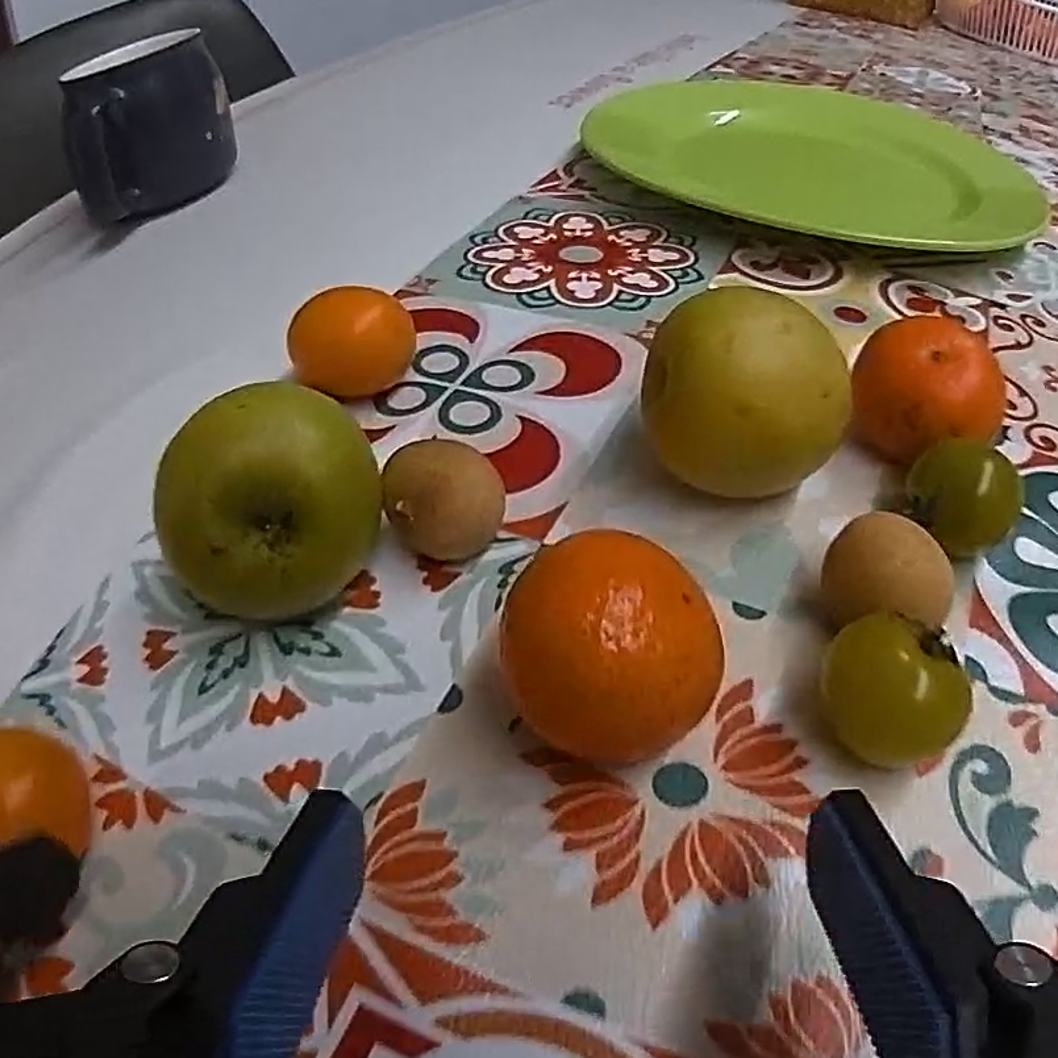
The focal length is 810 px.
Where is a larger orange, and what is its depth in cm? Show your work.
Position in the image: (613, 653)
Endpoints: (572, 536), (649, 757)
Size in the image = sqrt((649 - 572)^2 + (757 - 536)^2) = 234 px
Physical size: about 4.0 cm
Distance = focal length * physical size / size in the image = 810 * 4.0 / 234 = 13.8 cm
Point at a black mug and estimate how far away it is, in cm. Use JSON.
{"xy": [146, 112], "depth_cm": 29.4}
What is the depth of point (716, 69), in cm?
49.2
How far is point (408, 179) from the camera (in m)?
0.339
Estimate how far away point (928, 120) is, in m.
0.365
